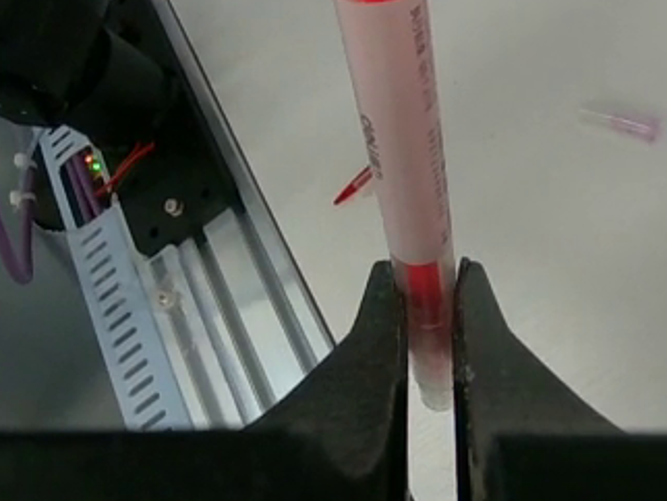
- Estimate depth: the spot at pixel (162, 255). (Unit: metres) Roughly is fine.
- Around 0.50 metres.
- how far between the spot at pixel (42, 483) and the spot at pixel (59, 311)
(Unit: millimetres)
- 524 millimetres
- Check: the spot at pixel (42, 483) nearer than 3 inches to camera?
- Yes.
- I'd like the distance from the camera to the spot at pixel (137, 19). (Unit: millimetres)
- Maybe 562 millimetres.
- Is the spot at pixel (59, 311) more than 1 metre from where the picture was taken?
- No.
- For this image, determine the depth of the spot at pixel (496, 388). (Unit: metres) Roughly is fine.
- Its depth is about 0.09 metres.
